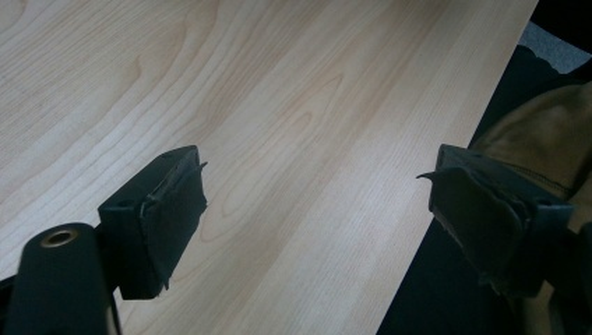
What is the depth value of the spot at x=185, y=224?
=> 89 mm
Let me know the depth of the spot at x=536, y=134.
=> 342 mm
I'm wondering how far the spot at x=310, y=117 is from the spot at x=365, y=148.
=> 50 mm
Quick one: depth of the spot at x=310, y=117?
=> 243 mm
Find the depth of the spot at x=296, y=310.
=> 200 mm
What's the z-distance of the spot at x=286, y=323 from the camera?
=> 197 mm
